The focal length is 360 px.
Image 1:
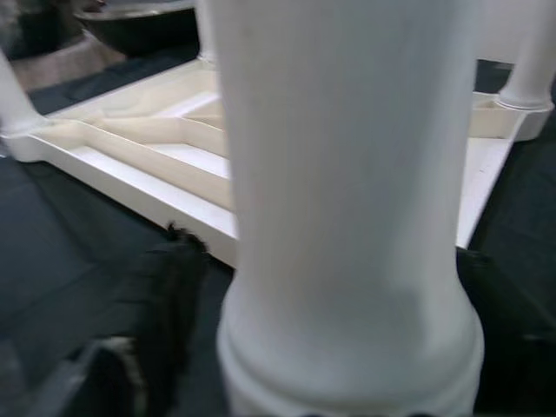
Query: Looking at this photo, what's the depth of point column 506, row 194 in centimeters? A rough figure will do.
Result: Roughly 30 cm
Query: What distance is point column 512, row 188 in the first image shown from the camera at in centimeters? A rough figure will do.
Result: Roughly 30 cm
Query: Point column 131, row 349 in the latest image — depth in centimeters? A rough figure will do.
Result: Roughly 6 cm
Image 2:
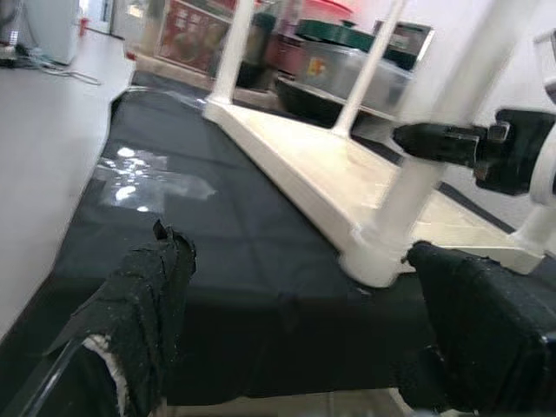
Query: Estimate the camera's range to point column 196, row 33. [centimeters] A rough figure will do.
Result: Roughly 119 cm
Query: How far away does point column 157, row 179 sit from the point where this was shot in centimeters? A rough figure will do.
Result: Roughly 38 cm
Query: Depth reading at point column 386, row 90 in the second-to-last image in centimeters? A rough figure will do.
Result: Roughly 7 cm
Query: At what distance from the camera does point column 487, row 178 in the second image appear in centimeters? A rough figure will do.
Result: Roughly 27 cm
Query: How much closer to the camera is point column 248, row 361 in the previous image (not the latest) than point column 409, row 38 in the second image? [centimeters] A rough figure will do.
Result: 106 cm
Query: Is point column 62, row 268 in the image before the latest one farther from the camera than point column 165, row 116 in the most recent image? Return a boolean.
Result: False
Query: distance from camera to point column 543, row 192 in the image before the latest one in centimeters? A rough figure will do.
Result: Roughly 29 cm
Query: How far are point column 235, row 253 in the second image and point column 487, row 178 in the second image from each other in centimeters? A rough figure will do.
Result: Roughly 21 cm
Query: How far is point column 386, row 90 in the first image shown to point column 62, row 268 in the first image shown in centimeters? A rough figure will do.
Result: Roughly 30 cm
